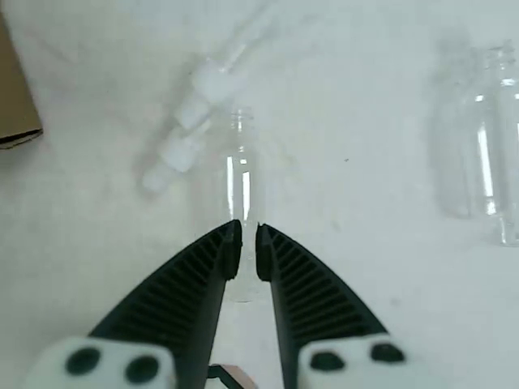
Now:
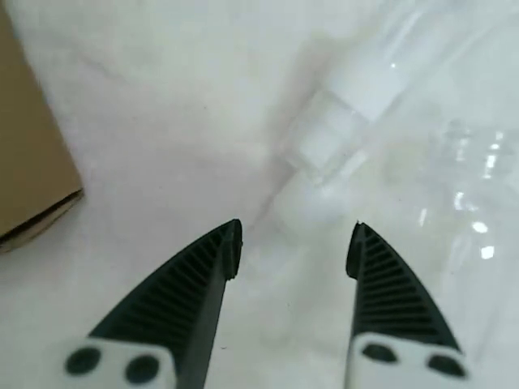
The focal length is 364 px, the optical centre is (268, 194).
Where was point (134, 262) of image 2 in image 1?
[106, 194]
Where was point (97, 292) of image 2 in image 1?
[78, 212]
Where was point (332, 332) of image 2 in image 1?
hidden
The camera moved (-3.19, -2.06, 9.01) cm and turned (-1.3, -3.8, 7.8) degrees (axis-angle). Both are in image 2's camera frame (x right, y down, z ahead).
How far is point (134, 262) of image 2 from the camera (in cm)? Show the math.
Same point in image 1: (106, 194)
Lens distortion: small
Without the rotation = (106, 194) rotated by (1.3, 3.8, -7.8) degrees = (135, 206)
Disparity in y = 206 − 262 = -56 px
Pixels from centre = 206 − 194 = 12 px
Depth = (focal length × move down − pixels from centre × move ahead) / disparity = (364 × (-2.06) − 12 × 9.01) / (-56) = (-749.84 − 108.12) / (-56) = -857.96 / (-56) = 15.3 cm
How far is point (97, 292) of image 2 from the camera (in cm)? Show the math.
Same point in image 1: (78, 212)
Lens distortion: small
Without the rotation = (78, 212) rotated by (1.3, 3.8, -7.8) degrees = (111, 226)
Disparity in y = 226 − 292 = -66 px
Pixels from centre = 226 − 194 = 32 px
Depth = (focal length × move down − pixels from centre × move ahead) / disparity = (364 × (-2.06) − 32 × 9.01) / (-66) = (-749.84 − 288.32) / (-66) = -1038.16 / (-66) = 15.7 cm
